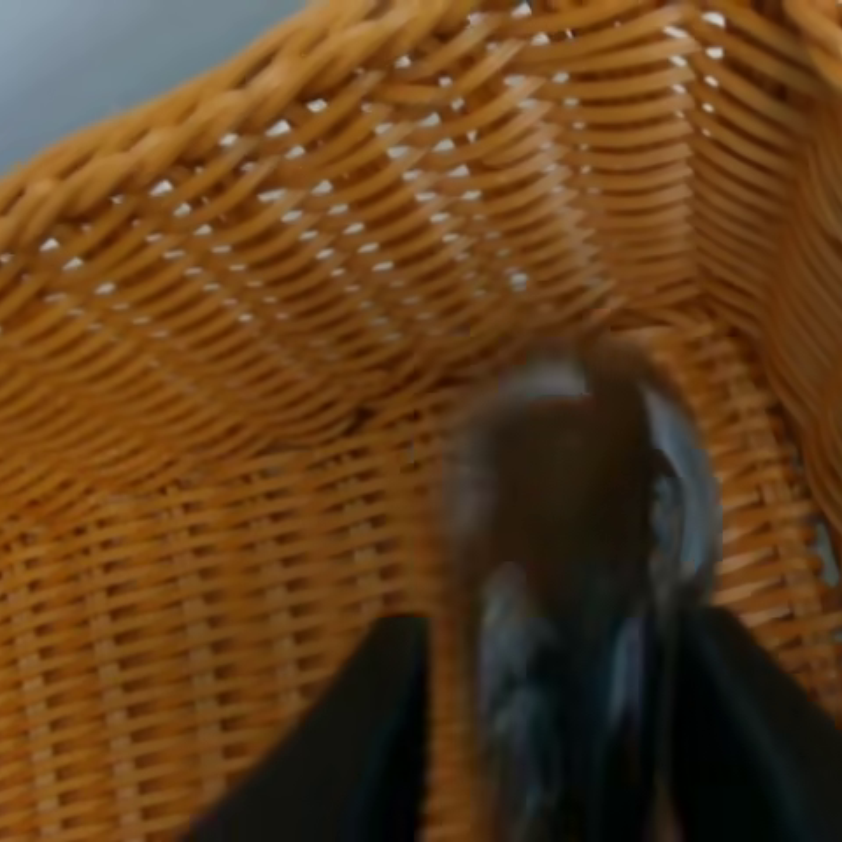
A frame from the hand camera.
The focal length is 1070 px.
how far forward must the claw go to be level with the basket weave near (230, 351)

The fingertips would draw level with the basket weave near (230, 351) after a forward move of 10.7 centimeters.

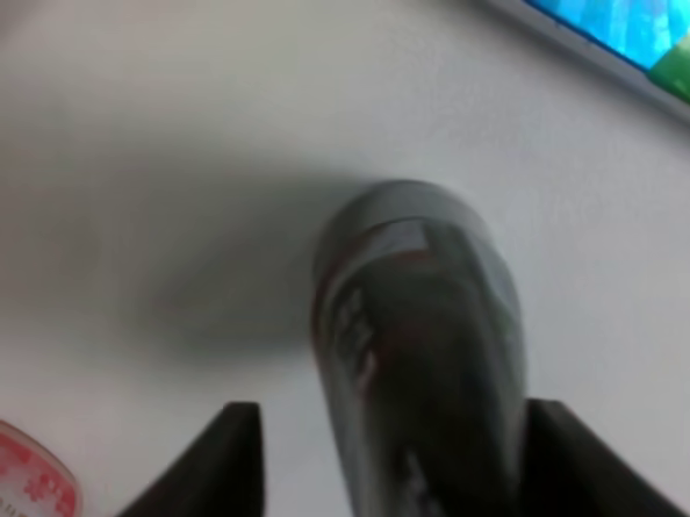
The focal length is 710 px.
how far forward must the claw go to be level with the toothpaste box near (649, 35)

The fingertips would draw level with the toothpaste box near (649, 35) after a forward move of 2.7 centimeters.

